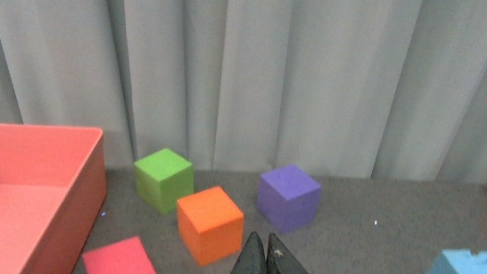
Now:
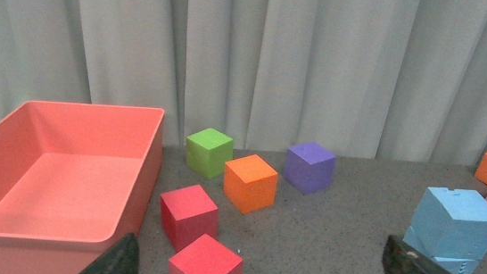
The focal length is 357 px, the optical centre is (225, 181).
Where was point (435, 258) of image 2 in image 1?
out of view
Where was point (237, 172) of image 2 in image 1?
[191, 216]
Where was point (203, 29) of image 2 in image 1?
[147, 25]
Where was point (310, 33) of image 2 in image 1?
[287, 28]
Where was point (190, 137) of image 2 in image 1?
[138, 163]
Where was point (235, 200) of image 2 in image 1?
[190, 247]
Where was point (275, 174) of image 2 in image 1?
[240, 216]
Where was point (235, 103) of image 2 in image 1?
[198, 115]
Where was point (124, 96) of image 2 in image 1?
[60, 110]
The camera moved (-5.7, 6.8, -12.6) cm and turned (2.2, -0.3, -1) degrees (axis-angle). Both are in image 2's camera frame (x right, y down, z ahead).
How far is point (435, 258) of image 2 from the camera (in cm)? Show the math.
Same point in image 1: out of view, so can't triangulate
Depth by eye ≈ 41.1 cm
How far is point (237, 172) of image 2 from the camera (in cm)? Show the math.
Same point in image 1: (191, 216)
Lens distortion: small
Without the rotation = (191, 216) rotated by (-2.2, 0.3, 1) degrees = (192, 229)
Parallax in y = 229 - 172 = 57 px
Pixels from centre = 229 - 181 = 48 px
Depth = (focal length * move down - pixels from centre * move ahead) / parallax = (357 * 6.8 - 48 * (-12.6)) / 57 = (2427.6 - (-604.8)) / 57 = 3032.4 / 57 = 53.2 cm
